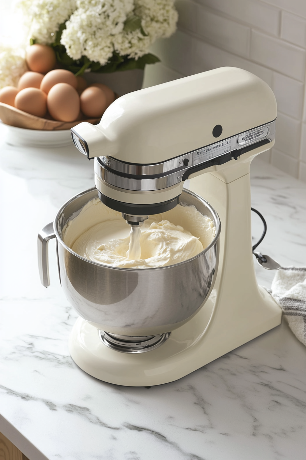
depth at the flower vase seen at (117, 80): 161.7 cm
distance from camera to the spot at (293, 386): 105.1 cm
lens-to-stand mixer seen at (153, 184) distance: 92.5 cm
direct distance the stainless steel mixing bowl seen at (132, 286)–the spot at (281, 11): 62.8 cm
